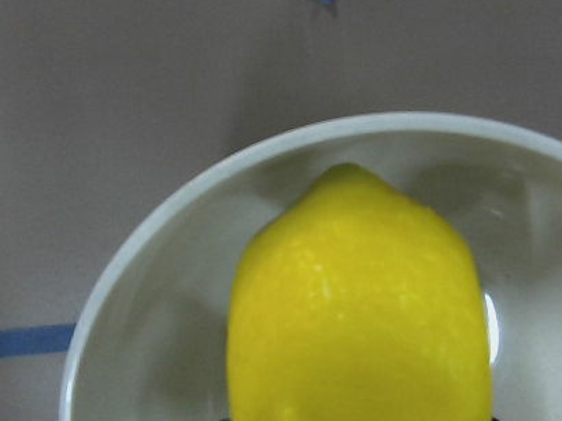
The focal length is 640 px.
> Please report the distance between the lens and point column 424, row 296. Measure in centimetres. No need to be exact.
~12 centimetres.
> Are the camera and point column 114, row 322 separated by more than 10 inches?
Nope.
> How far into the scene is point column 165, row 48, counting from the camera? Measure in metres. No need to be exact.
~0.19 metres.
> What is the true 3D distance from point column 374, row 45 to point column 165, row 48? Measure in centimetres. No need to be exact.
~6 centimetres.
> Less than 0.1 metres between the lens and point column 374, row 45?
Nope.
